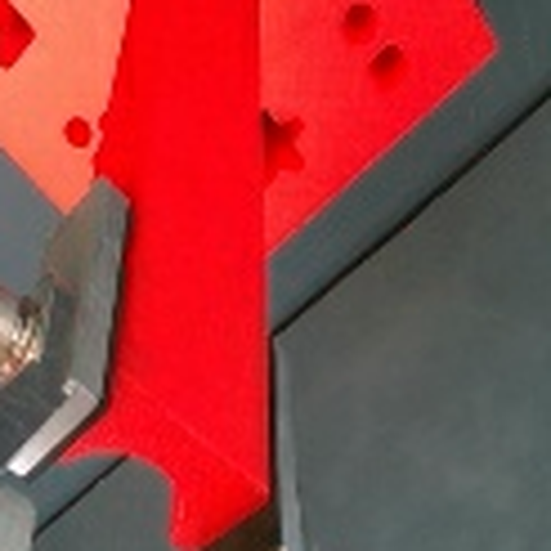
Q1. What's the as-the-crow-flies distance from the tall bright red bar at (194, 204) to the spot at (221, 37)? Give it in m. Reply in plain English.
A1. As the crow flies, the tall bright red bar at (194, 204) to the spot at (221, 37) is 0.064 m.

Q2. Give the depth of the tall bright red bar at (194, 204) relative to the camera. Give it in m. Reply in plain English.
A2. The estimated depth of the tall bright red bar at (194, 204) from the camera is 0.156 m.

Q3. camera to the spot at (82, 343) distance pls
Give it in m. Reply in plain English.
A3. The spot at (82, 343) has a depth from the camera of 0.109 m.

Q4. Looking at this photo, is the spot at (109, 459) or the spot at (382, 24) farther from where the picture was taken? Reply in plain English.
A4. Seen from the camera, of the spot at (109, 459) and the spot at (382, 24) the further one is the spot at (109, 459).

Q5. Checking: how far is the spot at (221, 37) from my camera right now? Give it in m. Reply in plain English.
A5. The spot at (221, 37) has a depth from the camera of 0.205 m.

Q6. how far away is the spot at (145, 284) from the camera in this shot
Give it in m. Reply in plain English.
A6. From where the picture was taken, the spot at (145, 284) is about 0.132 m away.

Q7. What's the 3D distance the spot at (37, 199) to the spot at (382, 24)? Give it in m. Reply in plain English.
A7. Straight-line distance, the spot at (37, 199) to the spot at (382, 24): 0.240 m.

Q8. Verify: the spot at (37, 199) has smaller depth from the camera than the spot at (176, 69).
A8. Nope

